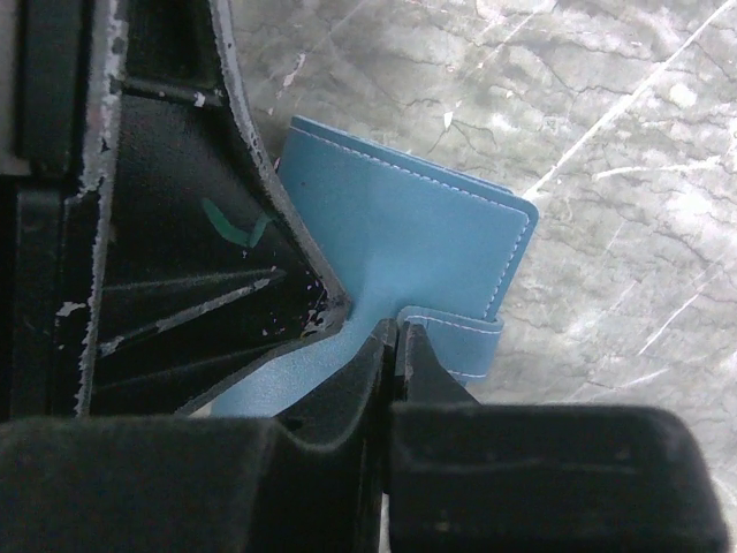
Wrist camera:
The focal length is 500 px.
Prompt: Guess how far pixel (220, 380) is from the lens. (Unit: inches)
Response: 4.5 inches from the camera.

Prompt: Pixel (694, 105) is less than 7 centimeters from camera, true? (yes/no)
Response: no

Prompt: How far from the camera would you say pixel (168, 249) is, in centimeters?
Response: Maybe 9.3 centimeters.

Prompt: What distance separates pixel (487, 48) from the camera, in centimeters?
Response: Maybe 15.1 centimeters.

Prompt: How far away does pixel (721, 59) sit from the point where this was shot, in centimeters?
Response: I'd estimate 15.3 centimeters.

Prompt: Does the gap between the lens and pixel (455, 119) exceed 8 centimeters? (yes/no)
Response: yes

